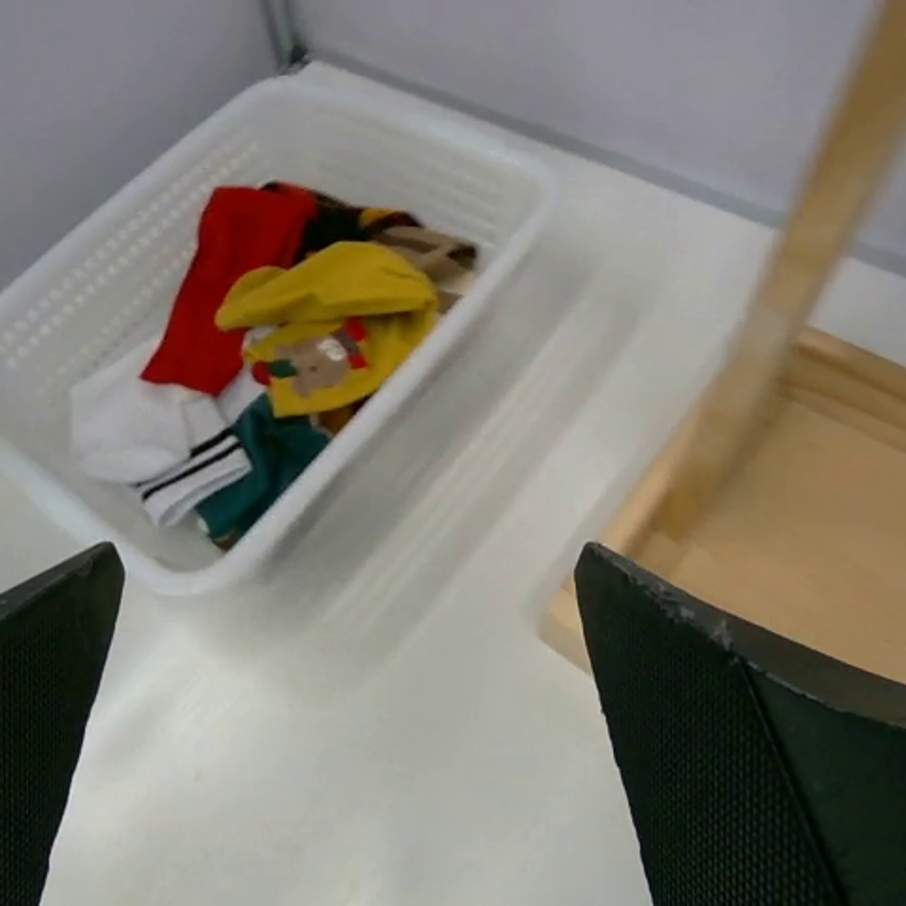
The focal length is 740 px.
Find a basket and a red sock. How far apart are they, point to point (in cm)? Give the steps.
Basket: at (93, 301), depth ≈ 50.8 cm
Red sock: at (253, 227), depth ≈ 51.3 cm
Difference in the image plane ≈ 12.2 cm
Depth difference = 51.3 - 50.8 = 0.5 cm
Total distance = sqrt(difference in the image plane^2 + depth difference^2) = sqrt(12.2^2 + 0.5^2) = 12.2 cm
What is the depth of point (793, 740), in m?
0.077
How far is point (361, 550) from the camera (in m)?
0.458
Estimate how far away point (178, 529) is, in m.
0.473
